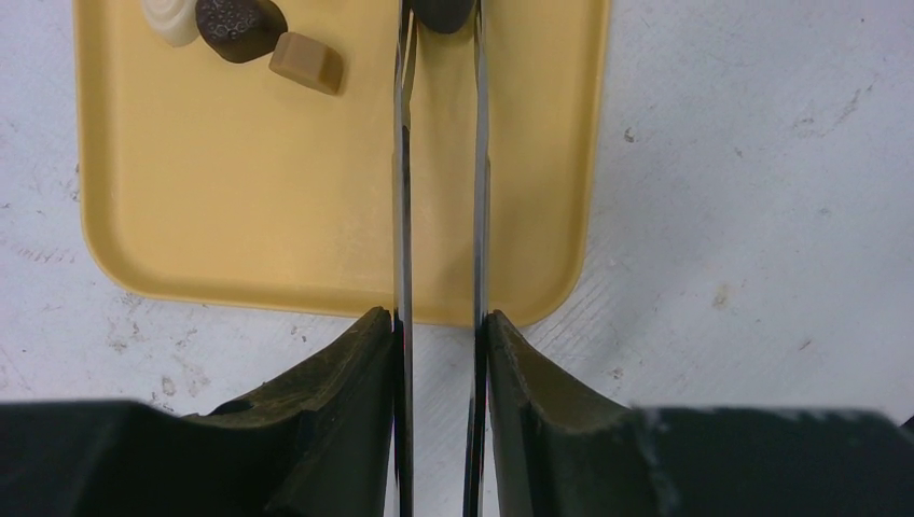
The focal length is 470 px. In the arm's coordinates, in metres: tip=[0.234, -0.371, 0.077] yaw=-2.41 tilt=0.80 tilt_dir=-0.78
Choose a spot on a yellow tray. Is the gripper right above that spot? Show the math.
Yellow tray: at (236, 162)
Spot straight below the gripper: (453, 289)
Gap right in the image ≈ -0.098 m
Gap up in the image ≈ 0.057 m
Image right, in the arm's axes = (cos(yaw), sin(yaw)) = (cos(-2.41), sin(-2.41)) = (-0.744, -0.668)
Image up, in the arm's axes = (-sin(yaw), cos(yaw)) = (0.668, -0.744)
Move = gap right × image right + gap up × image up = -0.098 × (-0.744, -0.668) + 0.057 × (0.668, -0.744) = (0.111, 0.023) m
Target = tip + move = (0.234, -0.371) + (0.111, 0.023) = (0.345, -0.348) m
Distance to move = √(0.111² + 0.023²) = 0.113 m
Lined up (within 0.02 m)? 0.113 ≥ 0.02, so no
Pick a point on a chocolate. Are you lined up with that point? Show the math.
Chocolate: at (243, 26)
Spot straight below the gripper: (453, 289)
Gap right in the image ≈ -0.084 m
Gap up in the image ≈ 0.109 m
Image right, in the arm's axes = (cos(yaw), sin(yaw)) = (cos(-2.41), sin(-2.41)) = (-0.744, -0.668)
Image up, in the arm's axes = (-sin(yaw), cos(yaw)) = (0.668, -0.744)
Move = gap right × image right + gap up × image up = -0.084 × (-0.744, -0.668) + 0.109 × (0.668, -0.744) = (0.135, -0.025) m
Target = tip + move = (0.234, -0.371) + (0.135, -0.025) = (0.369, -0.396) m
Distance to move = √(0.135² + (-0.025)²) = 0.137 m
Lined up (within 0.02 m)? 0.137 ≥ 0.02, so no
